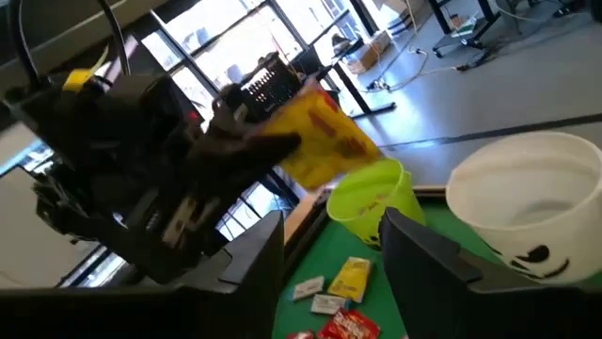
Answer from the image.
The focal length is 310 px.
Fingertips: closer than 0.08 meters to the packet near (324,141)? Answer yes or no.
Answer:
no
